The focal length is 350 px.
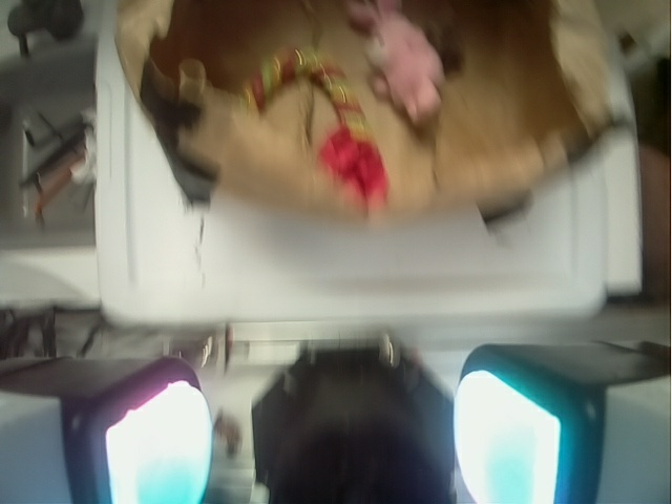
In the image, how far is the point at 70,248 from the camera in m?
0.262

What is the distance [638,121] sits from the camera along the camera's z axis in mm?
277

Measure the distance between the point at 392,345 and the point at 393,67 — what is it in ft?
0.694

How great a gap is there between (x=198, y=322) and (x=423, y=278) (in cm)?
17.6

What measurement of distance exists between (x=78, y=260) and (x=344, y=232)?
210 mm

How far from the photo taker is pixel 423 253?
0.270 meters

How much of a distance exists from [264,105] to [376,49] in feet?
0.315

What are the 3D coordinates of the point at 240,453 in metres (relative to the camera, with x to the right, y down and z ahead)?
(-0.060, 0.151, 0.259)

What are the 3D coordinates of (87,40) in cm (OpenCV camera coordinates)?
(-19.3, -18.0, 26.6)

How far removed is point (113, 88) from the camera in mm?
265

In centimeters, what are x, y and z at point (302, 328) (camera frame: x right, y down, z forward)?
(-1.3, 5.5, 26.5)

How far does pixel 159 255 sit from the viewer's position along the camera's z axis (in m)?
0.264

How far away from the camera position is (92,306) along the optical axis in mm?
261

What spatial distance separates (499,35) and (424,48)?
2.18 inches

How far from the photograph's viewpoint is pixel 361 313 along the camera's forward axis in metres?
0.266

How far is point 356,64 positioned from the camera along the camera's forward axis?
258 mm

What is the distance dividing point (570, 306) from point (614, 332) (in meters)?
0.050

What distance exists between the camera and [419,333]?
26.7 centimetres
